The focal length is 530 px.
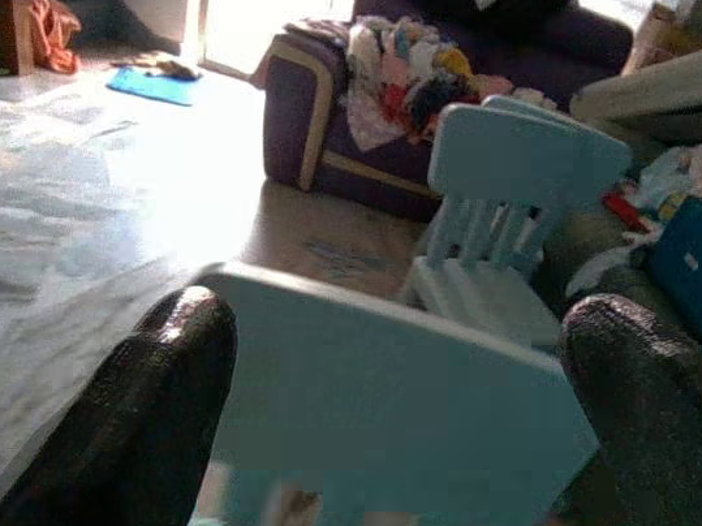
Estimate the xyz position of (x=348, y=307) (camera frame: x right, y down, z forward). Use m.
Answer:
(-0.001, 0.037, 0.425)

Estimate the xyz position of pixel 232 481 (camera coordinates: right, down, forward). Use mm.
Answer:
(-114, 211, 507)

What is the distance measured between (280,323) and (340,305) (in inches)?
2.07

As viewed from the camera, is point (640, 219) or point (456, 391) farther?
point (640, 219)

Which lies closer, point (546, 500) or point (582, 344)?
point (582, 344)

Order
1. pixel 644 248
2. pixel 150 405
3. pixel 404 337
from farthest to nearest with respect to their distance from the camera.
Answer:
pixel 644 248, pixel 404 337, pixel 150 405

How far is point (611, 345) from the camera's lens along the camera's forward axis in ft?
0.29

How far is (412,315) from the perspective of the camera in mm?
434

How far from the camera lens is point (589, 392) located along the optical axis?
95 mm

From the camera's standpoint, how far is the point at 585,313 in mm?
99

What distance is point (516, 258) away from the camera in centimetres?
144.4

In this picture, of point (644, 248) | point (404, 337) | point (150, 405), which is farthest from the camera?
point (644, 248)

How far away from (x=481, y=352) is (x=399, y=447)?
0.391ft

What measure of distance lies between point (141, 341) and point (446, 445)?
43.0cm

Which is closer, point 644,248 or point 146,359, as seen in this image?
point 146,359

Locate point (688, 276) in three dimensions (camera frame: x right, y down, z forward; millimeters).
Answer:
(670, 27, 1021)

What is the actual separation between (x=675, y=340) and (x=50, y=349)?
1281 mm

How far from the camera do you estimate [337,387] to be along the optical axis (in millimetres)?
450

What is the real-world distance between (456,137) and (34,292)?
3.380ft

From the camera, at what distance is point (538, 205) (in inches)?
49.70

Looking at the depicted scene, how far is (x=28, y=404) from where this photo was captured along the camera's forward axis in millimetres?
1024

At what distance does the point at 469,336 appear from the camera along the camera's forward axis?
17.10 inches
